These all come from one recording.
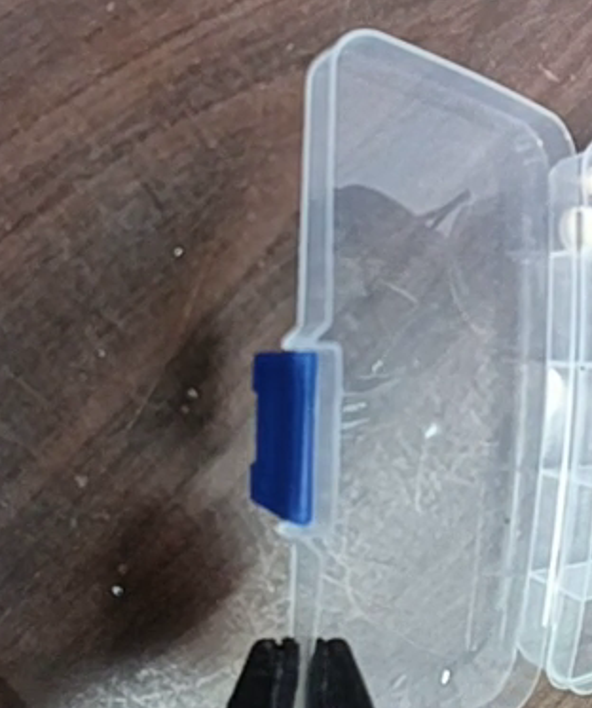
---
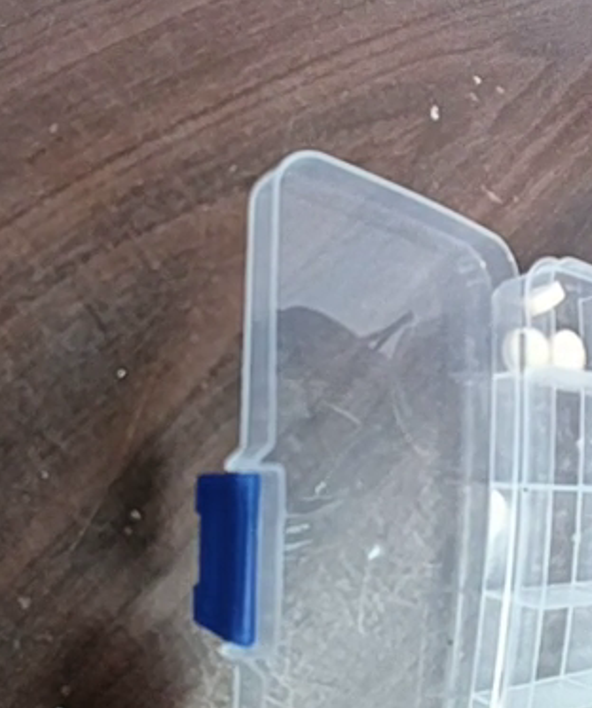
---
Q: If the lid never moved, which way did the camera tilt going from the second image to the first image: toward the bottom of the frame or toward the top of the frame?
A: Toward the bottom of the frame.
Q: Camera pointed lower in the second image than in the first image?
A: No.
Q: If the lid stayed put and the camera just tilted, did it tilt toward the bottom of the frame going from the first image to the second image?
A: No.
